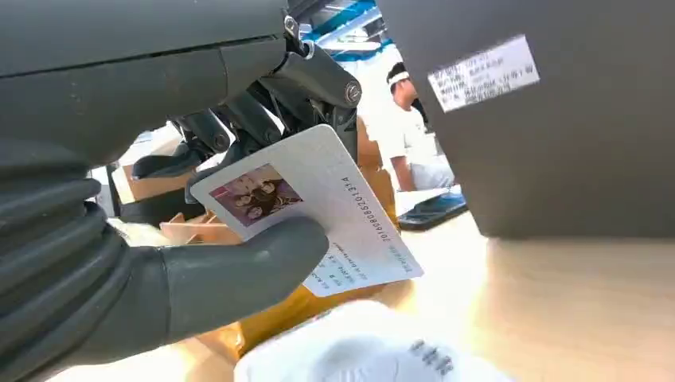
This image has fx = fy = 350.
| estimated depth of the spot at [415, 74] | 242 mm |
